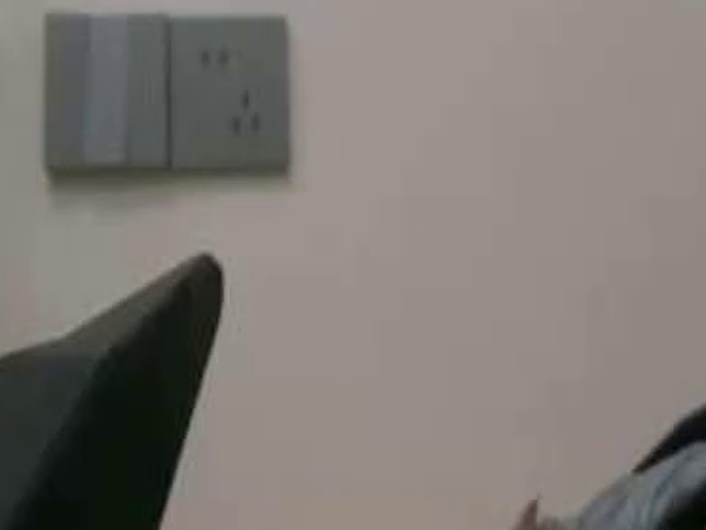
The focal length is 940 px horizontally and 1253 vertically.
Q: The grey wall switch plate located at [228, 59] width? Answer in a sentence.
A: The width across the grey wall switch plate located at [228, 59] works out to 3.4 in.
